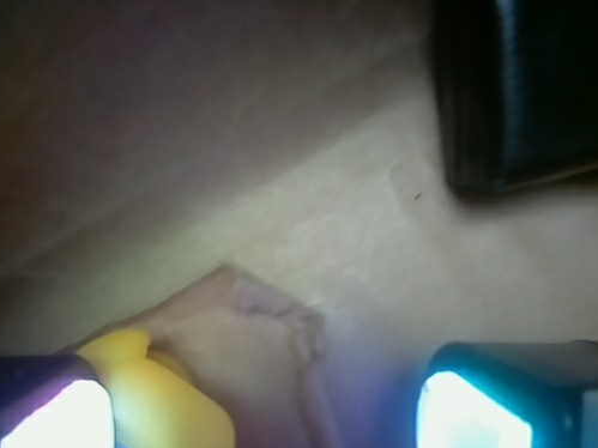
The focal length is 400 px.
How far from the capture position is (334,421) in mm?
76

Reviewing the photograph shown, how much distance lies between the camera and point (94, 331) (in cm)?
7.5

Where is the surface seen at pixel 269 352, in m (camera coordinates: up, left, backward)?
(-0.026, 0.006, -0.078)

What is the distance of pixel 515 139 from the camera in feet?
0.23

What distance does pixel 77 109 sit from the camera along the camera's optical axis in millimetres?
64

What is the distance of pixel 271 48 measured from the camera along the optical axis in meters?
0.08

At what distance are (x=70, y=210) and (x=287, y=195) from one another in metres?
0.04

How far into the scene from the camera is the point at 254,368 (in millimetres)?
77

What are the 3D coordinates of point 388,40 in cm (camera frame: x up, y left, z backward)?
(3.8, -1.9, -8.5)

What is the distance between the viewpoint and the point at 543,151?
2.74 inches

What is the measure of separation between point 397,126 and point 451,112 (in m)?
0.01

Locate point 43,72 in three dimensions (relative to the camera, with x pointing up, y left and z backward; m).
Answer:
(0.024, 0.039, -0.057)

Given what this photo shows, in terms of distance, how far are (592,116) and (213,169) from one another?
69mm

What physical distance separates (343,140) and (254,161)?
0.02m

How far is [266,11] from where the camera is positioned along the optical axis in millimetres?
74

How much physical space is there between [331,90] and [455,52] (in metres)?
0.03

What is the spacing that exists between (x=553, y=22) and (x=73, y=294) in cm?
10.0

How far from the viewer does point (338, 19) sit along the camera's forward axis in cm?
8.1
